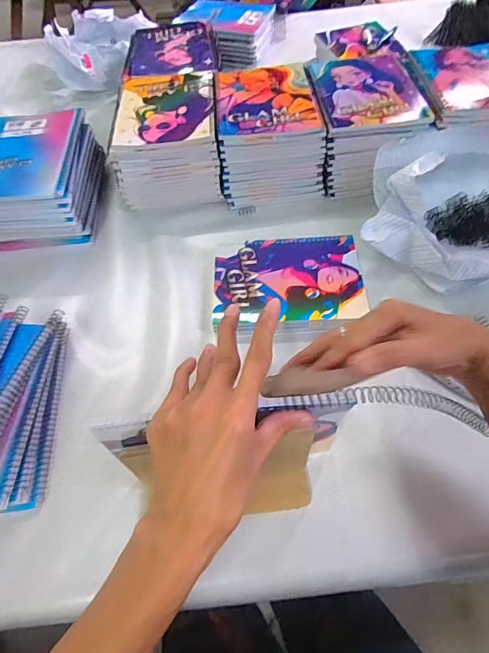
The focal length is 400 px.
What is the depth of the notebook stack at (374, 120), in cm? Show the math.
Edge pixels: (345, 59), (369, 197)
Actual size ≈ 22.8 cm
Apparent size = √((369 - 345)² + (197 - 59)²) = 140 px
Depth = focal length × actual size / apparent size = 400 × 22.8 / 140 = 65.1 cm
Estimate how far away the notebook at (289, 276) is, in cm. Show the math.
Edge pixels: (213, 296), (362, 277)
Actual size ≈ 20.2 cm
Apparent size = √((362 - 213)² + (296 - 277)²) = 150 px
Depth = focal length × actual size / apparent size = 400 × 20.2 / 150 = 53.9 cm
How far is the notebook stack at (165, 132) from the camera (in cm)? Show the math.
Edge pixels: (165, 74), (165, 210)
Actual size ≈ 22.3 cm
Apparent size = 210 - 74 = 136 px
Depth = focal length × actual size / apparent size = 400 × 22.3 / 136 = 65.6 cm
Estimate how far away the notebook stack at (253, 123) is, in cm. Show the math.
Edge pixels: (221, 72), (231, 200)
Actual size ≈ 20.8 cm
Apparent size = √((231 - 221)² + (200 - 72)²) = 128 px
Depth = focal length × actual size / apparent size = 400 × 20.8 / 128 = 65.0 cm
